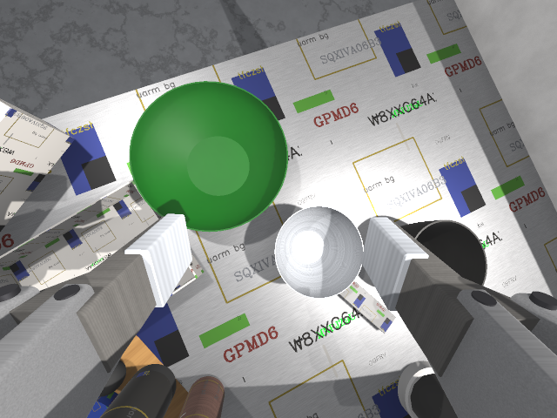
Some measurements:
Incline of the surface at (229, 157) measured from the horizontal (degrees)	0
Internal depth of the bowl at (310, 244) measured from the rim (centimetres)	6.3
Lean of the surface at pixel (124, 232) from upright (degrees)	90
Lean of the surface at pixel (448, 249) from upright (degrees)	7
